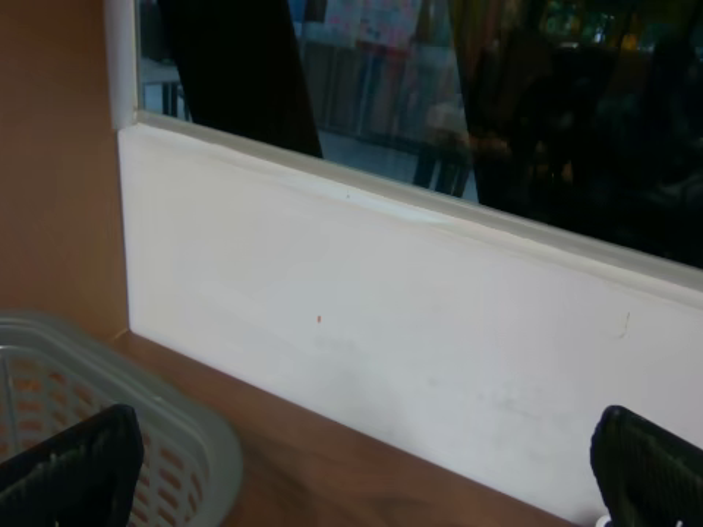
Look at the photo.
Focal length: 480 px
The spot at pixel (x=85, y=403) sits 406 millimeters from the camera.
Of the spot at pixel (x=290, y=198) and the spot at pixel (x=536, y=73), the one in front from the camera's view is the spot at pixel (x=536, y=73).
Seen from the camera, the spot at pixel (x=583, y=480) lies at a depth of 612 millimeters.
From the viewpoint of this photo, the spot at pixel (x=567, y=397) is 577 millimeters away.
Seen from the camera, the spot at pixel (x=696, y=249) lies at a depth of 510 millimeters.
